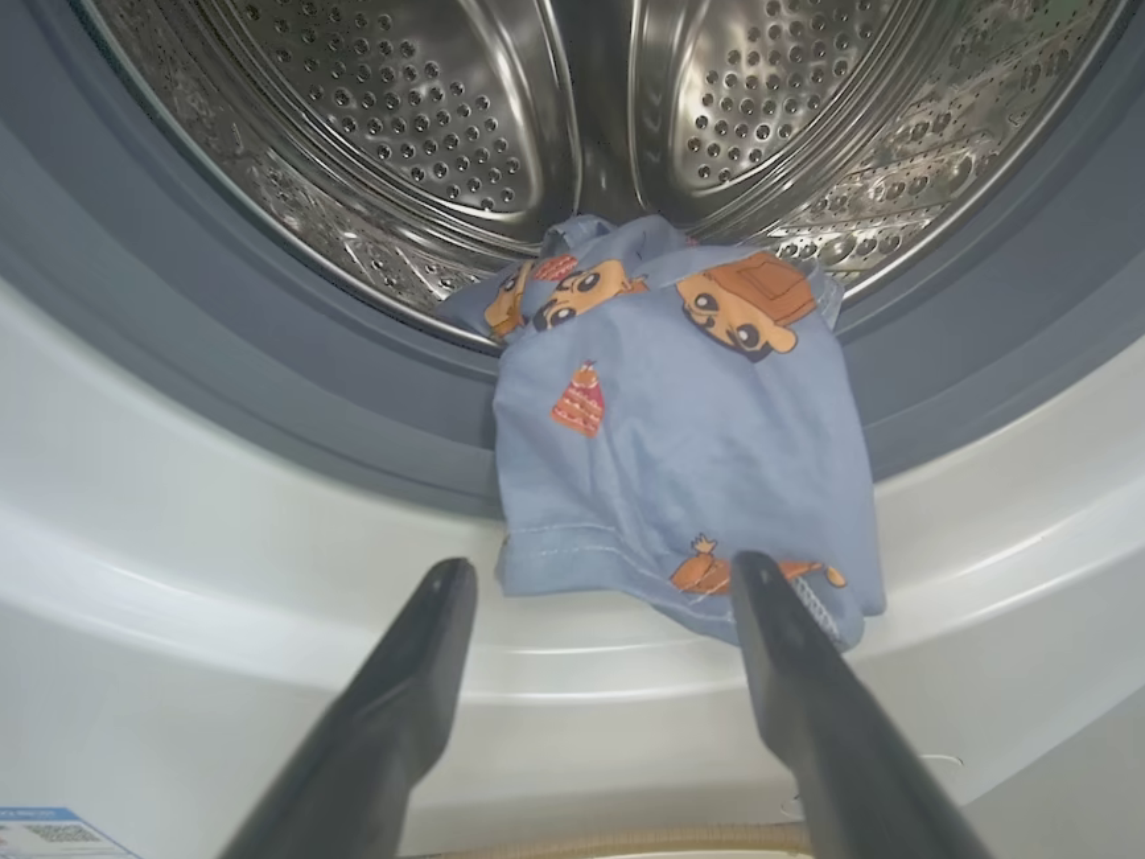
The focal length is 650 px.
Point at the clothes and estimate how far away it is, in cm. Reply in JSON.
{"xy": [687, 448], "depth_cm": 17.2}
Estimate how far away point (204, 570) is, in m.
0.184
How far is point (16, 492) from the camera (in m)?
0.155
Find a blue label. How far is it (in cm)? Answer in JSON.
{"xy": [34, 839], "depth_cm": 27.0}
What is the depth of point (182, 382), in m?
0.144
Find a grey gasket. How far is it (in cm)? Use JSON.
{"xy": [172, 301], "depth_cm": 13.9}
